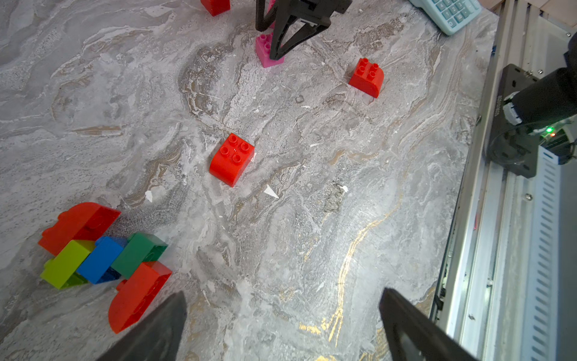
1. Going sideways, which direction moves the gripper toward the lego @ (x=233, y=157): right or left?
left
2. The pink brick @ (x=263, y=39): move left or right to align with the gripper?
right
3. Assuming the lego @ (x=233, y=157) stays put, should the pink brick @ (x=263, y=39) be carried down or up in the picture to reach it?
down
